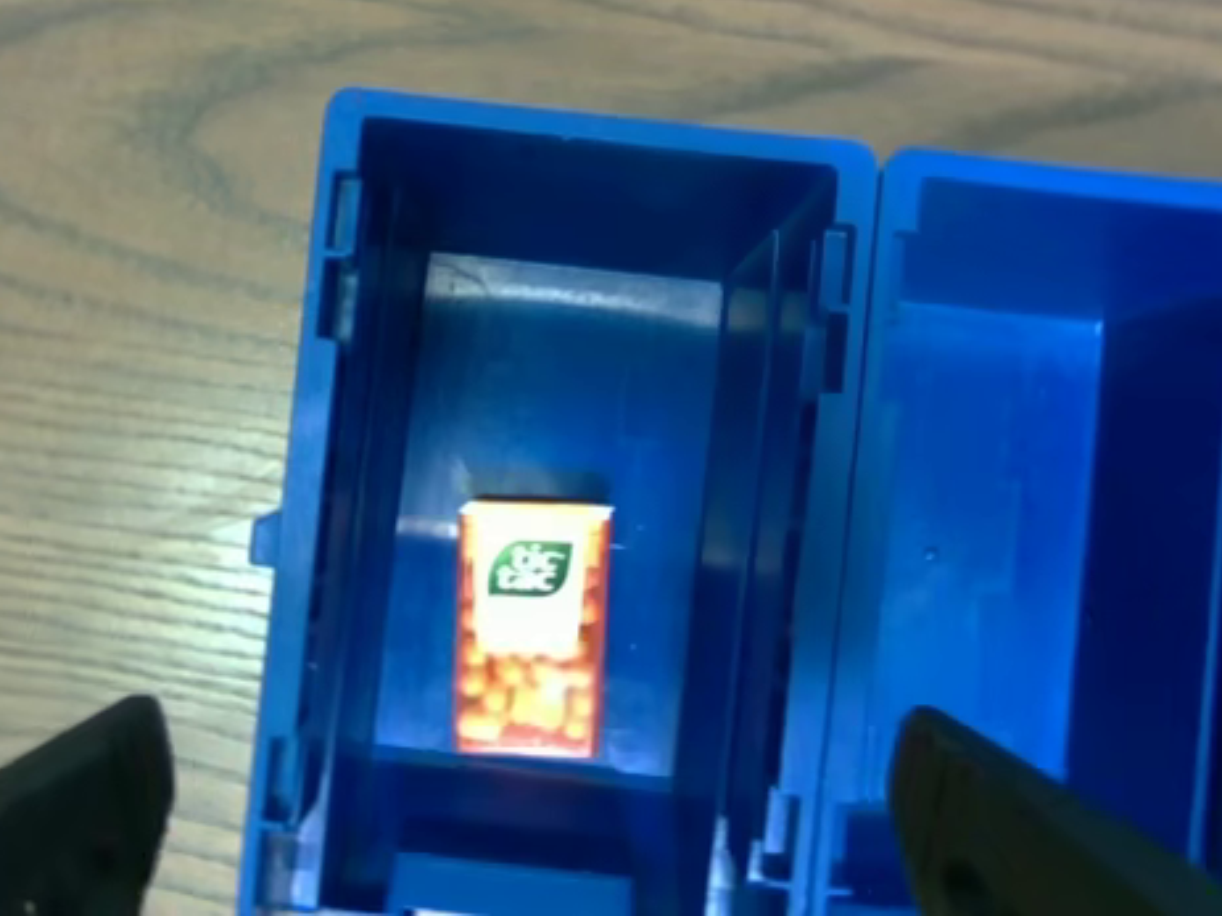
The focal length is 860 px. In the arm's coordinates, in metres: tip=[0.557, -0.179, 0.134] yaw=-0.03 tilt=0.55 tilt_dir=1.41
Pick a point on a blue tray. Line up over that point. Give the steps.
Blue tray: pixel (948, 392)
Spot straight below the gripper: (507, 632)
Offset right in the picture ≈ 0.114 m
Offset up in the picture ≈ 0.060 m
Picture right, in the arm's axes = (cos(yaw), sin(yaw)) = (cos(-0.03), sin(-0.03)) = (1.000, -0.030)
Picture up, in the arm's axes = (-sin(yaw), cos(yaw)) = (0.030, 1.000)
Move = offset right · picture right + offset up · picture up = 0.114 · (1.000, -0.030) + 0.060 · (0.030, 1.000) = (0.116, 0.057) m
Goal = tip + move = (0.557, -0.179) + (0.116, 0.057) = (0.673, -0.122) m
Distance to move = √(0.116² + 0.057²) = 0.129 m
Lined up before moving (within 0.02 m)? 0.129 ≥ 0.02, so no
